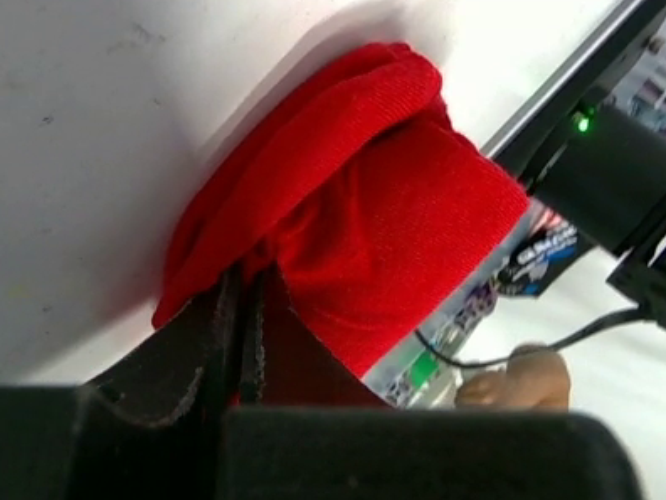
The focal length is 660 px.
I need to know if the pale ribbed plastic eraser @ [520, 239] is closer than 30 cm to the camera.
I can't spot any pale ribbed plastic eraser.
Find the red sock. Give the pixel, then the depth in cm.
[345, 199], 14 cm
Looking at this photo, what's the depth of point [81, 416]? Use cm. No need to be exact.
Somewhere near 4 cm.
